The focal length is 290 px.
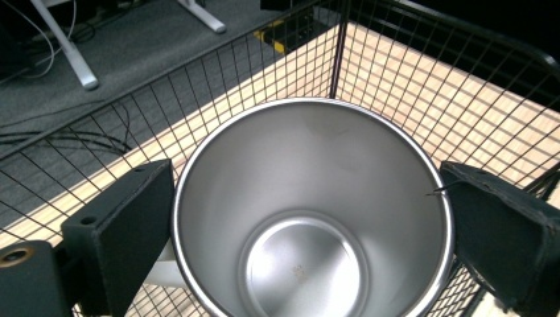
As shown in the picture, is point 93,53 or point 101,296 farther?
point 93,53

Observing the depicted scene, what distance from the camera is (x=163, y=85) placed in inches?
53.45

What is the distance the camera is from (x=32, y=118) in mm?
1268

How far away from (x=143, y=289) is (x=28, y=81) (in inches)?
67.06

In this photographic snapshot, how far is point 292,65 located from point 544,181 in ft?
1.126

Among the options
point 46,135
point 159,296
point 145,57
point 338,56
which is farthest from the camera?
point 145,57

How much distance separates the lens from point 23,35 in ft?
4.942

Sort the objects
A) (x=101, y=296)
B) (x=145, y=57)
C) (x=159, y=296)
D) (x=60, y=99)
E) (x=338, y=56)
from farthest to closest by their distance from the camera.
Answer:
(x=145, y=57)
(x=60, y=99)
(x=338, y=56)
(x=159, y=296)
(x=101, y=296)

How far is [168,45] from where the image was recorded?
1.595 metres

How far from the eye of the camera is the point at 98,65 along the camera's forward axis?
148.9 centimetres

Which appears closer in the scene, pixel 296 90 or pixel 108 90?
pixel 296 90

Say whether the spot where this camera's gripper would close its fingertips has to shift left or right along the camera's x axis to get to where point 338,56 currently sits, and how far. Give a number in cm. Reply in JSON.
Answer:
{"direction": "right", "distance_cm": 5.2}

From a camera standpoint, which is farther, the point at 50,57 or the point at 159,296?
the point at 50,57

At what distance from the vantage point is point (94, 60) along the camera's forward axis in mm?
1521

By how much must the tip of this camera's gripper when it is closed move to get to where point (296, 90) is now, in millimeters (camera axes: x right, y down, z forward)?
(14, -106, 299)

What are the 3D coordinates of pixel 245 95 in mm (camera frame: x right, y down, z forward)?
(-50, -90, 409)

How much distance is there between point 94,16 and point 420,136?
2.091 m

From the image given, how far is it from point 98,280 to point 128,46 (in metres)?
1.848

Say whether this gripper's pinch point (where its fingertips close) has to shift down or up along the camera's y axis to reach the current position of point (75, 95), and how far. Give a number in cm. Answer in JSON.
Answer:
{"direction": "up", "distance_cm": 30.7}

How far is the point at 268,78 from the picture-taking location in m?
0.433

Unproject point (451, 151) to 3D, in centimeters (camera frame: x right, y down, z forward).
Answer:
(20.3, -0.9, 34.0)

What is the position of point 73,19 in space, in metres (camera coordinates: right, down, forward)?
(-1.180, -0.797, 1.621)

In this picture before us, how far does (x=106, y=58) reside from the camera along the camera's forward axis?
5.003ft

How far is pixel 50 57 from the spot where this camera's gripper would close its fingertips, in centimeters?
192.6

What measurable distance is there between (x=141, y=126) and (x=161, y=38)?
2.293 feet

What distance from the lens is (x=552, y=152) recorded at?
33.8 centimetres

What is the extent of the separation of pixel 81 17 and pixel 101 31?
0.137 metres
